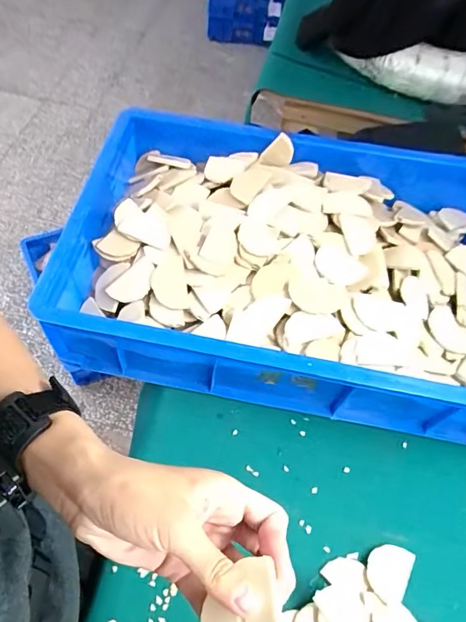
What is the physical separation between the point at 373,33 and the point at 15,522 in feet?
3.955

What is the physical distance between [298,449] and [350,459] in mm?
66

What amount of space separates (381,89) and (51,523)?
1108mm

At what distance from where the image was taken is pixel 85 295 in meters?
0.578

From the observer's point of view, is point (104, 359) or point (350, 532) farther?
point (104, 359)

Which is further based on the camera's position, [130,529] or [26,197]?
[26,197]

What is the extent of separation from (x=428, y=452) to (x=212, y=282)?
352mm

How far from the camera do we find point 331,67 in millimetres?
1104

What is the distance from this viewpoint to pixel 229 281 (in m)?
0.569

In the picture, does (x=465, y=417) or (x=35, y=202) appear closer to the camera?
(x=465, y=417)

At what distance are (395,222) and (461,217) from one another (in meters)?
0.134

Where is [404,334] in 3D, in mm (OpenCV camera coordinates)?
(211, 35, 557)

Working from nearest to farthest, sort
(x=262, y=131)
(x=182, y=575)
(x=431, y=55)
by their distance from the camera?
(x=182, y=575) < (x=262, y=131) < (x=431, y=55)

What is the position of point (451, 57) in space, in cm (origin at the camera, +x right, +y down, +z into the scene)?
(42.9, -48.6, 101.1)

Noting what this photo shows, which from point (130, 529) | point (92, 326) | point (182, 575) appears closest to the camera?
point (130, 529)

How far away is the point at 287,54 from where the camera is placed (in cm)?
115.4

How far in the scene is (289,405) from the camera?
556mm

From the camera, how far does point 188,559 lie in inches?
7.43

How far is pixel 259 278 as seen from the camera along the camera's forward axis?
1.893 ft

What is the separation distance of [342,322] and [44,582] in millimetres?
418

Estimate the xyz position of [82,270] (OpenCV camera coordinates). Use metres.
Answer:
(-0.207, -0.051, 0.585)

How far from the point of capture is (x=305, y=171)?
2.304 ft

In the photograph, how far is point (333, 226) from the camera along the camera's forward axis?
651 millimetres
